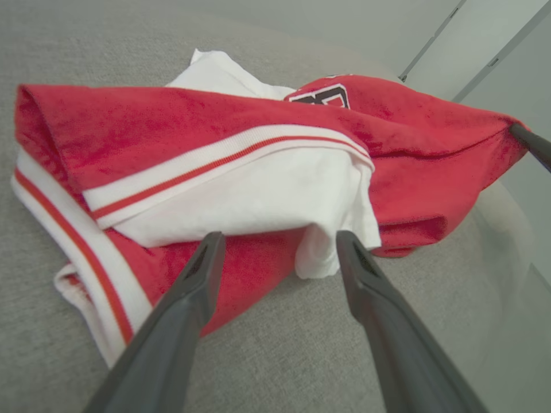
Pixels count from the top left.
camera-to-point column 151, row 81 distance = 20.9cm.
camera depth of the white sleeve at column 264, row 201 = 12.5cm.
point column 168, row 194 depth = 12.7cm.
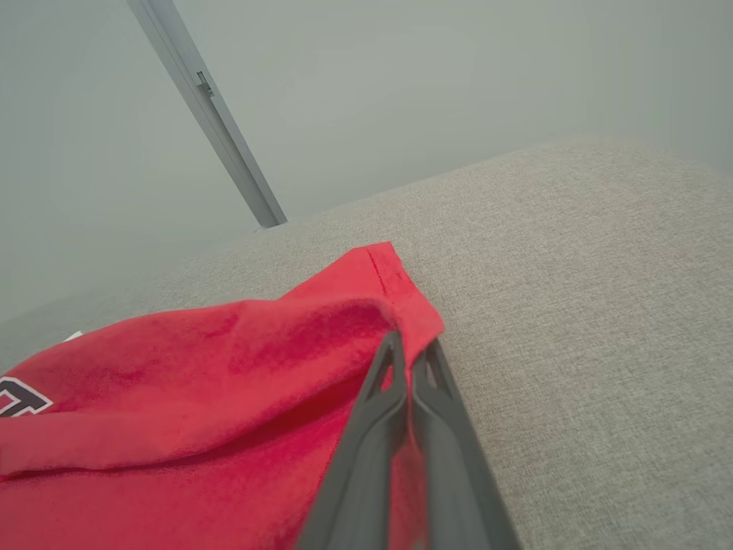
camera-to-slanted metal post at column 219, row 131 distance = 66.1cm.
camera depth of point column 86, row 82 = 61.6cm.
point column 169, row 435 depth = 17.3cm.
